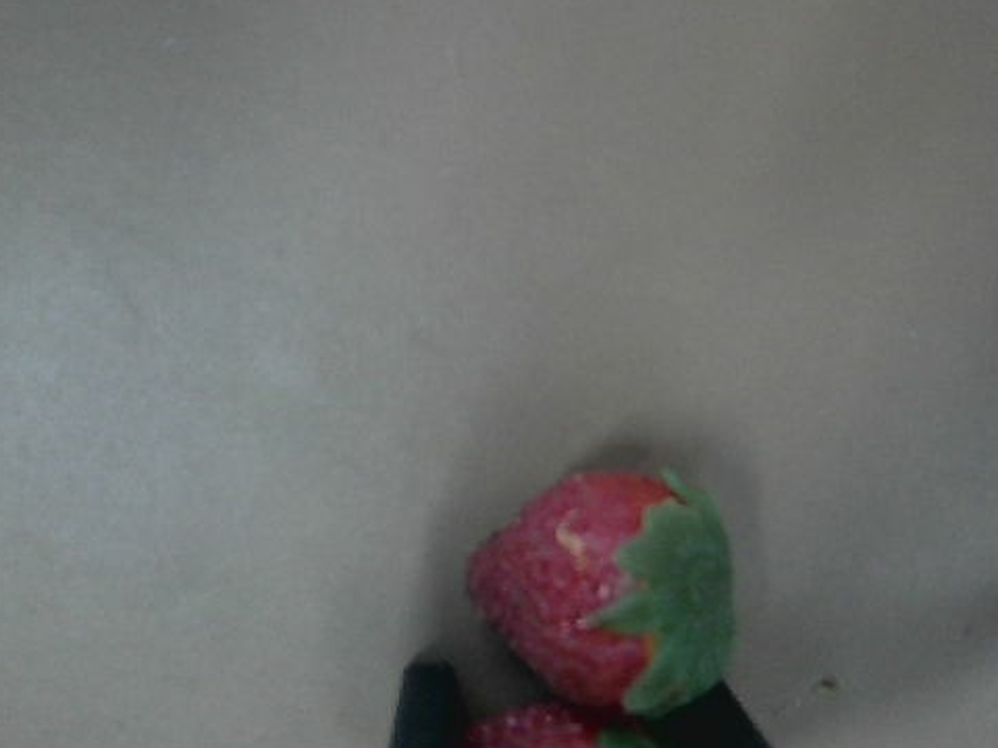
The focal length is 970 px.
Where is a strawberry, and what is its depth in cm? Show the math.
Location: (603, 586)
Edges: (542, 495), (710, 687)
Span in pixels = sqrt((710 - 542)**2 + (687 - 495)**2) = 255 px
Actual span ~ 3.2 cm
Depth = focal length * actual span / span in pixels = 970 * 3.2 / 255 = 12.2 cm
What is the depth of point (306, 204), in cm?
13.3
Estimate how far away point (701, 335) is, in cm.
13.7
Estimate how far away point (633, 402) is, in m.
0.14
